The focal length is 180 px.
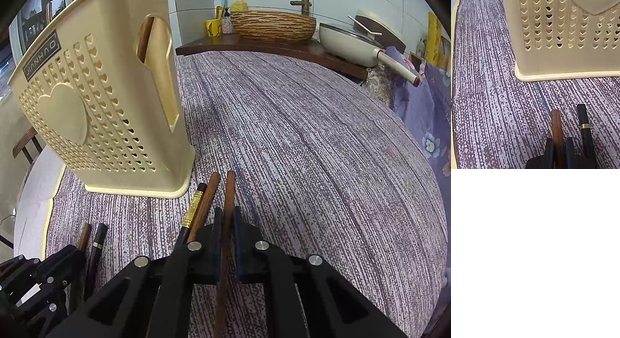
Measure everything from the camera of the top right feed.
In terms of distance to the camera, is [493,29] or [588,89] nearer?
[588,89]

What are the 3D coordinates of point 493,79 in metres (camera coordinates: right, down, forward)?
(-0.043, -0.006, 0.179)

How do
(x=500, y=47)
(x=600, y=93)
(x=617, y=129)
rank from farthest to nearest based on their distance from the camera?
(x=500, y=47) > (x=600, y=93) > (x=617, y=129)

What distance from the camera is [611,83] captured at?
16.3 centimetres

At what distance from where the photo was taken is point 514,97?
15.9cm

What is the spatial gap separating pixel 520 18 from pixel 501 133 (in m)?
0.09

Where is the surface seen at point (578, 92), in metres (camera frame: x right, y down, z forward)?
(0.039, 0.007, 0.159)

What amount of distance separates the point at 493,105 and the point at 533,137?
0.05 metres

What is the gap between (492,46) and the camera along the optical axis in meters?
0.22

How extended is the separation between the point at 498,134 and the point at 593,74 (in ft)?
0.34

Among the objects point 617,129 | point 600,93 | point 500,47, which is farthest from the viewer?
point 500,47

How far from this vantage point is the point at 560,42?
0.464 feet

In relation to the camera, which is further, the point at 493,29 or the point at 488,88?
the point at 493,29

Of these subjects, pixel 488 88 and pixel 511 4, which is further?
pixel 488 88

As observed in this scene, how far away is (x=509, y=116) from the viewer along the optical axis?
0.484 ft

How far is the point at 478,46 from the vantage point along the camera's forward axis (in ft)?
0.72

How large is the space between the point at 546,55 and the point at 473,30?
0.16 meters

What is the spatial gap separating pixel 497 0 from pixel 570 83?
0.849ft

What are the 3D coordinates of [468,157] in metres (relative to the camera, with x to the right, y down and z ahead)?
(-0.054, 0.055, 0.124)

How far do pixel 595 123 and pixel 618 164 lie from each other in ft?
0.13

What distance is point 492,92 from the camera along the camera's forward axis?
0.543ft

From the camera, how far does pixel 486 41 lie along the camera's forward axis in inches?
8.83

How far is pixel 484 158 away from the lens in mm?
123
